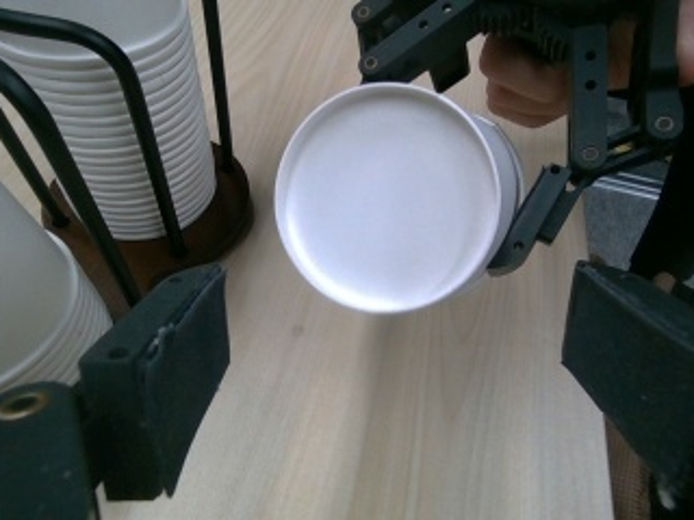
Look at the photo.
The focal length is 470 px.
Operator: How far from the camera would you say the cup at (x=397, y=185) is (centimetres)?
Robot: Roughly 11.1 centimetres.
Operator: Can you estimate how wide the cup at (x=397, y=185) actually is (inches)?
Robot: Around 2.2 inches, I'd say.
